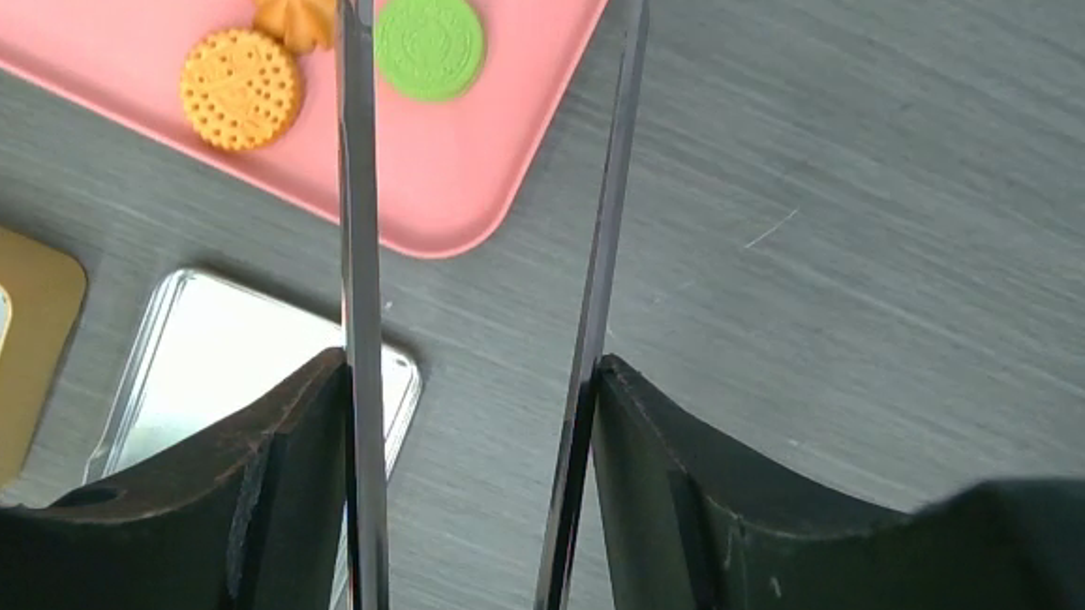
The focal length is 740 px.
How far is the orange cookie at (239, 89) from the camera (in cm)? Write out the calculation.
Physical size ≈ 4.8 cm
Opposite edges: (184, 108), (300, 69)
Size in pixels = √((300 - 184)² + (108 - 69)²) = 122 px
Depth = focal length × physical size / size in pixels = 740 × 4.8 / 122 = 29.1 cm
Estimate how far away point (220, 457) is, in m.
0.09
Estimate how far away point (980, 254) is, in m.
0.31
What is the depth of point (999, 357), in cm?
32.0
